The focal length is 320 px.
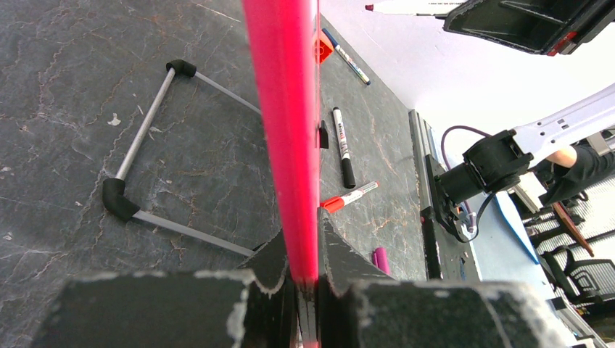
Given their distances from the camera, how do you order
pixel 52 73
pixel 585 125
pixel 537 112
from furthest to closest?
pixel 537 112
pixel 585 125
pixel 52 73

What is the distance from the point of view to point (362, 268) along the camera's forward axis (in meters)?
0.078

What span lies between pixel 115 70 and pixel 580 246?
11.825 ft

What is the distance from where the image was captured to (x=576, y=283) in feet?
8.486

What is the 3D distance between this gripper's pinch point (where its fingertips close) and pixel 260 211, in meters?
0.111

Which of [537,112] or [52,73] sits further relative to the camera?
[537,112]

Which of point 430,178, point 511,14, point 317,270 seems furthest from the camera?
point 430,178

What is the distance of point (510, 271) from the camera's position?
663mm

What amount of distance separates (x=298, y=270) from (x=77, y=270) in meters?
0.134

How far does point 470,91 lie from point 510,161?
347mm

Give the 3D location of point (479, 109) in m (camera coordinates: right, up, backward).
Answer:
(0.426, 0.167, -0.797)

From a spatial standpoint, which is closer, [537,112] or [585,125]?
[585,125]

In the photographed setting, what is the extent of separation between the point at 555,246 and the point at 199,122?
11.543 ft

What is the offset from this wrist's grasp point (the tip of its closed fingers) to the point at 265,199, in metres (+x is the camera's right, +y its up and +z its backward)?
(-0.037, -0.002, -0.115)

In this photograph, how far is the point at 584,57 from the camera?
686 millimetres

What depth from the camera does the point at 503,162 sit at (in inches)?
19.43

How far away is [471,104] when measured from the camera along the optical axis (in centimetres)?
79.1

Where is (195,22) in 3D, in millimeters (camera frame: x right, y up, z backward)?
(-122, 160, -325)

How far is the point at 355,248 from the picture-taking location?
318mm

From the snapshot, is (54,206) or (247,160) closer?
(54,206)

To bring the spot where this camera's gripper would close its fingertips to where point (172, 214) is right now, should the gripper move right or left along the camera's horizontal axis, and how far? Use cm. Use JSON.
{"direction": "left", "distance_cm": 8.7}

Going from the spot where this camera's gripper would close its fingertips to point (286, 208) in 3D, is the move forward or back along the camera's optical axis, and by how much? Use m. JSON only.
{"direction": "back", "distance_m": 0.087}

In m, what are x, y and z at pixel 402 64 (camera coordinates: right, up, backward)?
(0.215, 0.268, -0.754)

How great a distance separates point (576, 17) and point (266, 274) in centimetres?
26.9

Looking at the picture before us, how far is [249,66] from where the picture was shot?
0.357 metres

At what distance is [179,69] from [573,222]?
3.510 metres

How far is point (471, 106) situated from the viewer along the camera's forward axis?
795 mm
